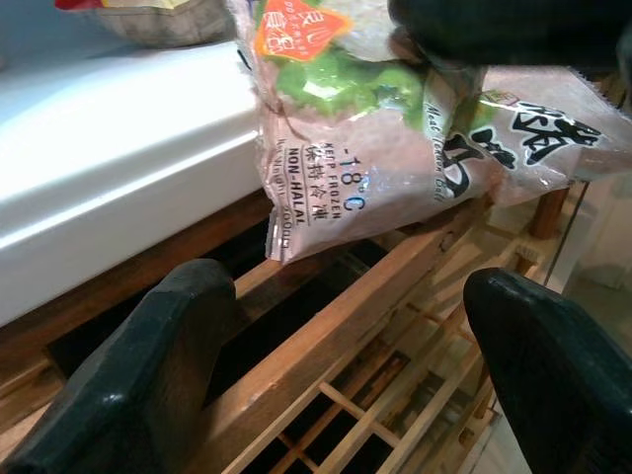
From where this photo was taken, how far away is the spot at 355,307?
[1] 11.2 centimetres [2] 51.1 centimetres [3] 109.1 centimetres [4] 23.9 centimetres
[1]
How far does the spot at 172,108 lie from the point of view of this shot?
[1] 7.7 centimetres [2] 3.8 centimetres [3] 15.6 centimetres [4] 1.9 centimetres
[3]
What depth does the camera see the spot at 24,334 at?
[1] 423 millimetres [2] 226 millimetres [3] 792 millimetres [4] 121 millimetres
[4]
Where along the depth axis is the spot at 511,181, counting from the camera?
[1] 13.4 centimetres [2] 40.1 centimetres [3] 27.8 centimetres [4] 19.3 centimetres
[1]
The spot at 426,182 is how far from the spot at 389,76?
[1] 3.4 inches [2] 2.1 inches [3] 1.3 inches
[3]
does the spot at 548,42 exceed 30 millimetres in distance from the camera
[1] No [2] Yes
[2]
